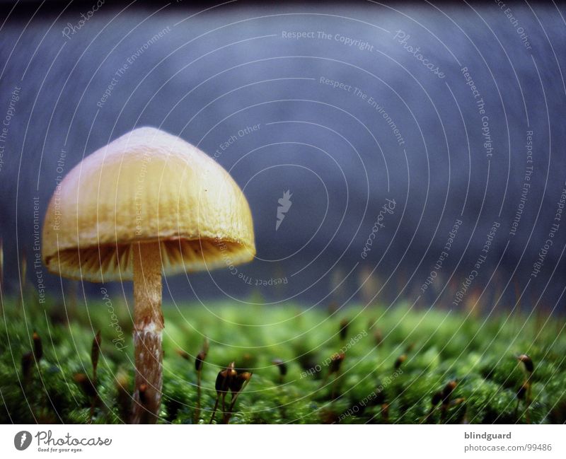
Width of the mushroom at pixel 146,231 greater than 39 mm? Format: JSON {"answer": false}
Planning a pinch grasp on the mushroom stem at pixel 147,332: how wide is it? (Unit: millimetres) Format: JSON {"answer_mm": 3}
Taking depth into account, what's the distance between the mushroom at pixel 146,231 and the mushroom stem at pixel 147,332? (Unit: millimetres) Format: JSON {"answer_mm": 13}
